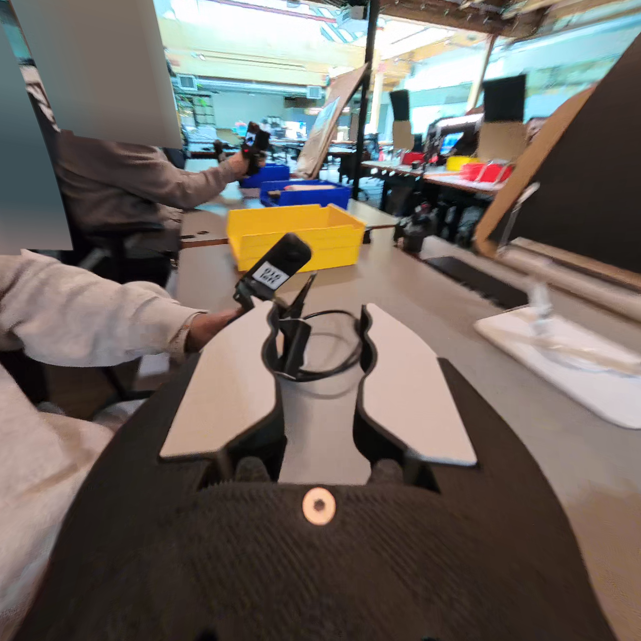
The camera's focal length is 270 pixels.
Tell me whether the spot at (305,482) is closer to the camera than the spot at (185,567).
(A) Yes (B) No
Answer: (B) No
Tell me whether the white tray seen at (555,374) is closer to the camera than the switch seen at (294,343).
(A) No (B) Yes
Answer: (A) No
Tell me whether the spot at (187,431) is closer to the camera than the grey table seen at (399,277).
(A) Yes (B) No
Answer: (A) Yes
Tell me whether the spot at (427,260) is closer to the camera than the spot at (502,467).
(A) No (B) Yes
Answer: (A) No
Tell me whether the spot at (31,488) is closer to the camera than the spot at (628,291).
(A) Yes (B) No
Answer: (A) Yes
What's the spatial distance between the white tray seen at (555,374) and the spot at (502,467)?
(A) 42 cm (B) 19 cm
Answer: (A) 42 cm
